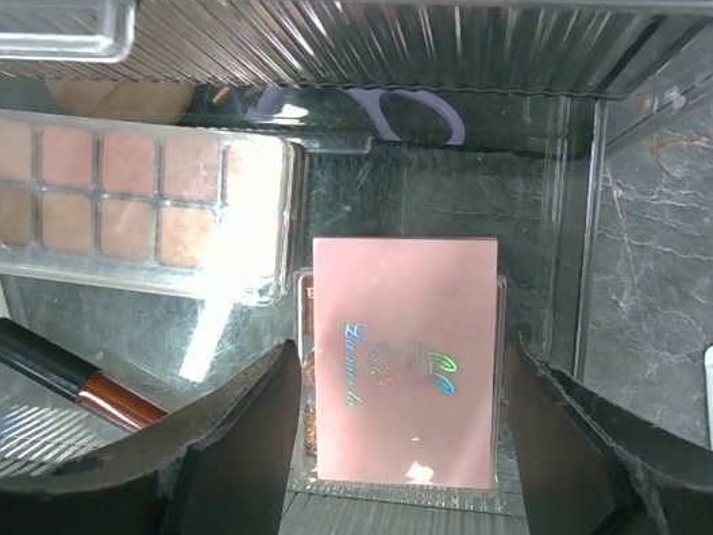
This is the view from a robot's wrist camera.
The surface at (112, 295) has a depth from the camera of two hundred sixty-six millimetres.
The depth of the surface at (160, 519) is sixty-seven millimetres.
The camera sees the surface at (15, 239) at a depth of two hundred three millimetres.
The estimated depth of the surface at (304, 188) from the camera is one hundred eighty-nine millimetres.
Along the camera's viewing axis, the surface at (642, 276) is two hundred twenty-two millimetres out.
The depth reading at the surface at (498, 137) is two hundred thirty millimetres.
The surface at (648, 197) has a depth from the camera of two hundred twenty millimetres.
